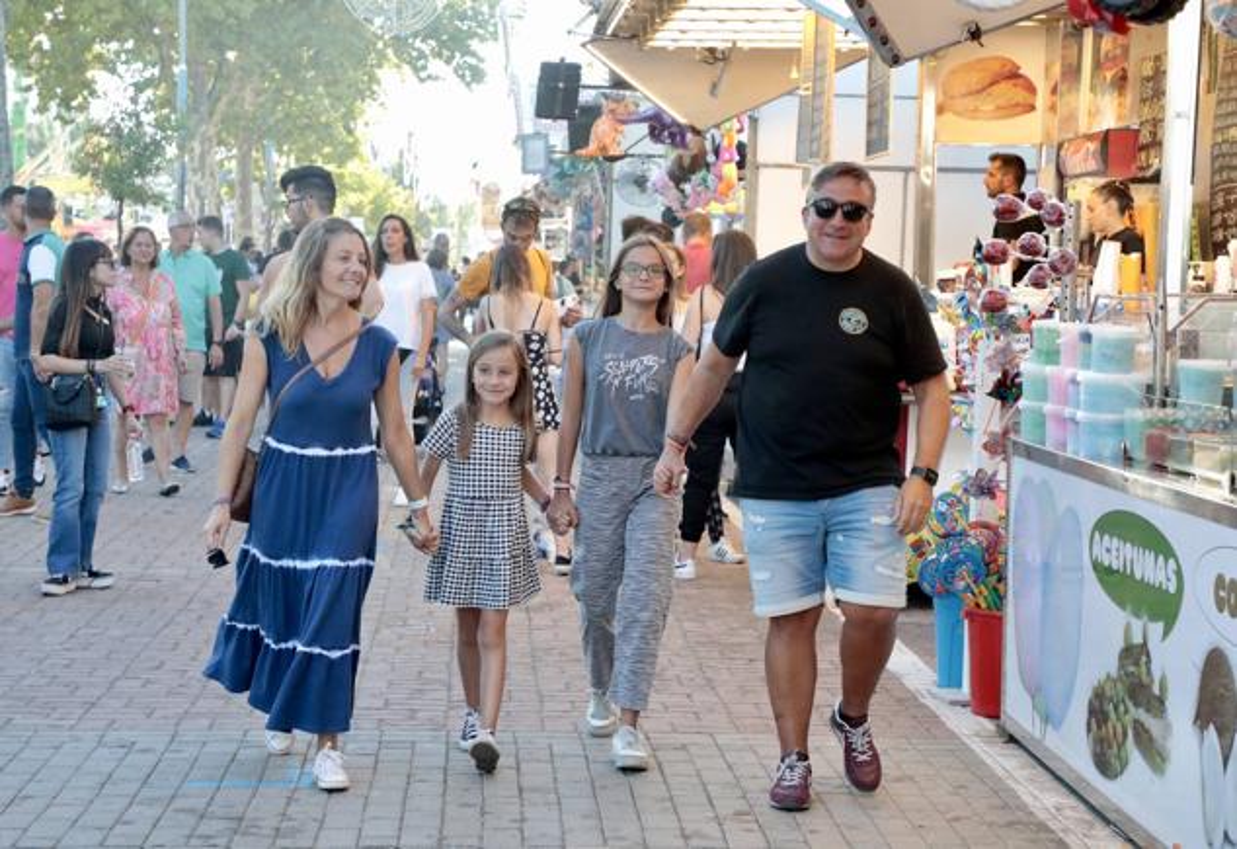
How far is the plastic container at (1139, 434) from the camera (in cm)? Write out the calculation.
Opposite edges: (1139, 408), (1139, 464)
Physical size ≈ 16.1 cm
Apparent size = 464 - 408 = 56 px
Focal length ≈ 2100 px
Depth = focal length × physical size / apparent size = 2100 × 16.1 / 56 = 603.8 cm
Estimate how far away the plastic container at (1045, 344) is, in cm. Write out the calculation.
Opposite edges: (1047, 319), (1046, 365)
Physical size ≈ 15.2 cm
Apparent size = √((1047 - 1046)² + (365 - 319)²) = 46 px
Depth = focal length × physical size / apparent size = 2100 × 15.2 / 46 = 693.9 cm
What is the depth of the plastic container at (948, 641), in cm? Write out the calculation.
Opposite edges: (947, 593), (951, 690)
Physical size ≈ 36.7 cm
Apparent size = √((951 - 947)² + (690 - 593)²) = 97 px
Depth = focal length × physical size / apparent size = 2100 × 36.7 / 97 = 794.5 cm
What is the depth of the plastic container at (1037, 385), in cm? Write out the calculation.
Opposite edges: (1036, 363), (1036, 402)
Physical size ≈ 13.0 cm
Apparent size = 402 - 363 = 39 px
Depth = focal length × physical size / apparent size = 2100 × 13.0 / 39 = 700.0 cm
